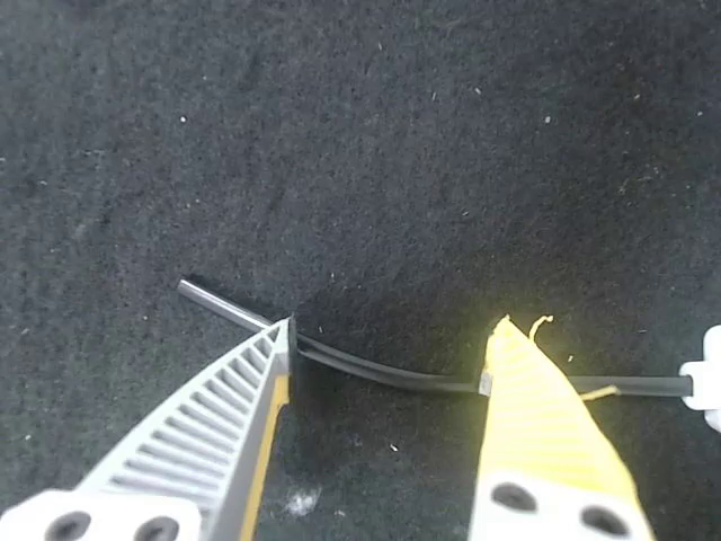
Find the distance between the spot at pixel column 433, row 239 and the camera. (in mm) 132mm.
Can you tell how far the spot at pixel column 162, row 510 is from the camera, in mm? 70mm.
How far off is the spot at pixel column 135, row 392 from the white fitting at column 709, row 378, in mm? 143mm.
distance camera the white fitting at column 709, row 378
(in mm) 128mm.
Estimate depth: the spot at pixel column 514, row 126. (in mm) 133mm.
